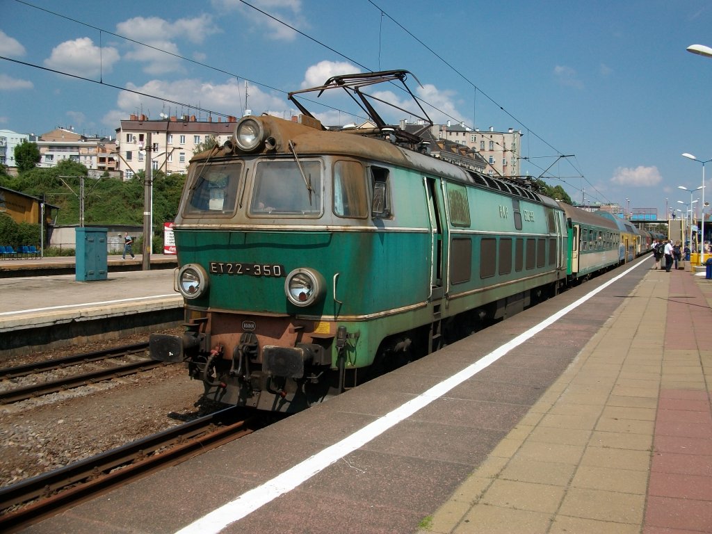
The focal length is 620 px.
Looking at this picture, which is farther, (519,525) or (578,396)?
(578,396)

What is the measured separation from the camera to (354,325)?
6457 millimetres

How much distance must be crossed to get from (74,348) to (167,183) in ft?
187

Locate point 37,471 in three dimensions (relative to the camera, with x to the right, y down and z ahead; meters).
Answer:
(-3.35, 2.14, 6.52)

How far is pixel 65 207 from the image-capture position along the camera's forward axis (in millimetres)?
61031

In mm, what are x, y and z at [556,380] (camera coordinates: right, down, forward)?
(2328, 1319, 7199)

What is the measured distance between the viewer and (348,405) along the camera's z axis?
6016 millimetres

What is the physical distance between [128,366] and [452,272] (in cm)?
578

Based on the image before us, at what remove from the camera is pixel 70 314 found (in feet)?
39.4

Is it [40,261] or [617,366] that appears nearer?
[617,366]

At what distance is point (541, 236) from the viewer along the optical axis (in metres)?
15.3

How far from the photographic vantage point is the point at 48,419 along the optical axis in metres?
8.15

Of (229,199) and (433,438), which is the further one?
(229,199)

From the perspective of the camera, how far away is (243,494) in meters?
3.98

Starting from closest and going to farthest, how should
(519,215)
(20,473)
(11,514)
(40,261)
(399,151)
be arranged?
(11,514)
(20,473)
(399,151)
(519,215)
(40,261)

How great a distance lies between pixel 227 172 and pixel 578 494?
4872mm

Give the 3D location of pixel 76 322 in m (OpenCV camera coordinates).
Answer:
(-5.55, 1.11, 12.31)

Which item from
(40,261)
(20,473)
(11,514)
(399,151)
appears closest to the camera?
(11,514)

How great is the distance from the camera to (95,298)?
1522cm

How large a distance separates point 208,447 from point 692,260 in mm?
42094

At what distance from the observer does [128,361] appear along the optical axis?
11.4 meters

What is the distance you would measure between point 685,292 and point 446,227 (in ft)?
50.4

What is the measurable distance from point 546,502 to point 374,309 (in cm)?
319
